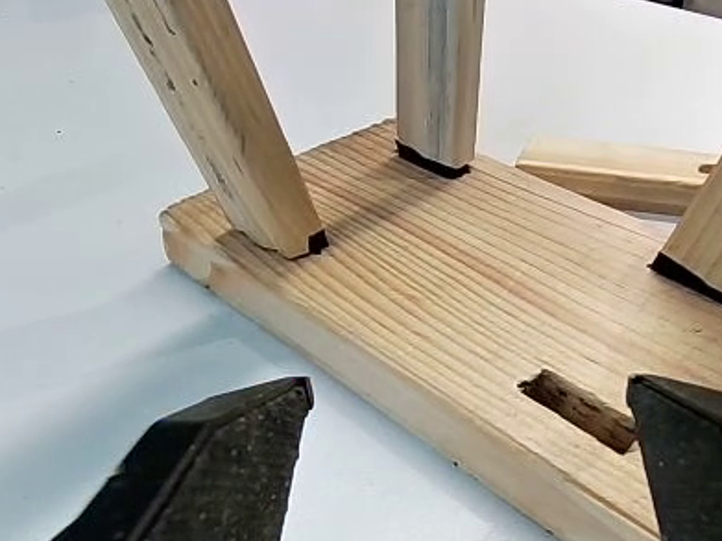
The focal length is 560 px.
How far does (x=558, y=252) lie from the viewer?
0.22 metres

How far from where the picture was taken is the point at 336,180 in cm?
27.1

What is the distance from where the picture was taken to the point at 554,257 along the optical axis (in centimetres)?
21.7

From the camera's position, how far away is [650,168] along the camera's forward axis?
281 millimetres

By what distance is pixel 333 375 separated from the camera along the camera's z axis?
202 millimetres

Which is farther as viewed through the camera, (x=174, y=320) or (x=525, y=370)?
(x=174, y=320)

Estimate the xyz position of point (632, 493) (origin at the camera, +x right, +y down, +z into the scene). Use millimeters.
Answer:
(70, 58, 131)

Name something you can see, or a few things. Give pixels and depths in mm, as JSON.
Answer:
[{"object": "loose leg", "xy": [623, 170], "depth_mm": 282}]

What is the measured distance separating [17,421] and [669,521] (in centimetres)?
20.2

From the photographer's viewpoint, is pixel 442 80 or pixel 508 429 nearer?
pixel 508 429

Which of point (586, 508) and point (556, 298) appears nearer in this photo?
point (586, 508)

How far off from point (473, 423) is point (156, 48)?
14.7 centimetres

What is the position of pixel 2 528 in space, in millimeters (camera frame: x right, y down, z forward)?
(-101, 74, 167)

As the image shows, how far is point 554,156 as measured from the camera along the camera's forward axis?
296 millimetres

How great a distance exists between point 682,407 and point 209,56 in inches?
6.51

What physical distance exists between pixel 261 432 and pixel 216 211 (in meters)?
0.18

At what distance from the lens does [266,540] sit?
0.08m

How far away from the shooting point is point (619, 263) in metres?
0.21
